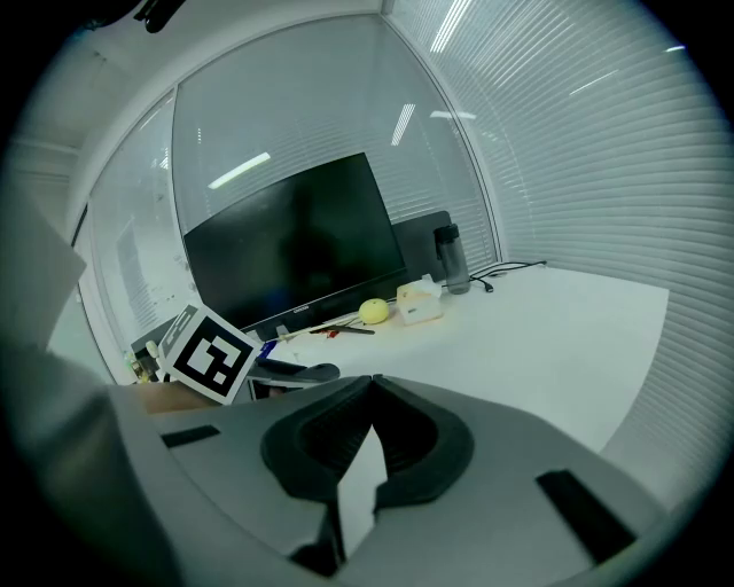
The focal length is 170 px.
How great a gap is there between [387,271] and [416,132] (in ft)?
1.939

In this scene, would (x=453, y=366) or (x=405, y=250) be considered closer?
(x=453, y=366)

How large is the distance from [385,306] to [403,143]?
0.611 meters

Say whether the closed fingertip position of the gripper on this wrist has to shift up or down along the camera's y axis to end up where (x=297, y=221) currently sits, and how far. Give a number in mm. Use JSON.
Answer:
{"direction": "up", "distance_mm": 233}

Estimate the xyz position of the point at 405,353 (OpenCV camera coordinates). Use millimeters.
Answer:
(67, 118, 311)

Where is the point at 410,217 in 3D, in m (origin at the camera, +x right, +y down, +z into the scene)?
(0.146, -0.267, 0.592)

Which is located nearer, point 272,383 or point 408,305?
point 272,383

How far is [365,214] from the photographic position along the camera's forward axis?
43.3 cm

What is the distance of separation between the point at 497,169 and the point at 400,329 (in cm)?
68.8

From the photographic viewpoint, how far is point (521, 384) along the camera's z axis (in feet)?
0.513

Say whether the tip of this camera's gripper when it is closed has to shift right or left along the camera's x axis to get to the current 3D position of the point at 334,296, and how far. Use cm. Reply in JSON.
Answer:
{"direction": "left", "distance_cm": 8.7}

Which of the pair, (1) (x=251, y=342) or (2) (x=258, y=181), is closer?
(1) (x=251, y=342)

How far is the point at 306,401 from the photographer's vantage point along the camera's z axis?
0.066 m

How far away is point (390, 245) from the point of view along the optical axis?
0.453 m

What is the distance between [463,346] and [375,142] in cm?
71.0

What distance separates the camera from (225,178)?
0.493 m

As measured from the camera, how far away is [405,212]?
0.588 metres

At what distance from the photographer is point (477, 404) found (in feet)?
0.201

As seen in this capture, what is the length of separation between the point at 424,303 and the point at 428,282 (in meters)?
0.082

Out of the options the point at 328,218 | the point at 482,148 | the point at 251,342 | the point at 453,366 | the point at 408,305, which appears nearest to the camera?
the point at 251,342

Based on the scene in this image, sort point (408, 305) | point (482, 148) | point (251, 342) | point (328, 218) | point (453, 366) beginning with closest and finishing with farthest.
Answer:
point (251, 342) < point (453, 366) < point (408, 305) < point (328, 218) < point (482, 148)

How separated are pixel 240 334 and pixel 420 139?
812 millimetres

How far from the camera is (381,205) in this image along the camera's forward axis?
0.435 m

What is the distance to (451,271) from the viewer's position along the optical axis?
46.5cm

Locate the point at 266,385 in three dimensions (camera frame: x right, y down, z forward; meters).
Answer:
(-0.106, 0.098, 0.151)

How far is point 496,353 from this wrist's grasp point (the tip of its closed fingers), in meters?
0.235

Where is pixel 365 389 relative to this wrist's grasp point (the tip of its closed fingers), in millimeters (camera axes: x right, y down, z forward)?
(4, 5, -12)
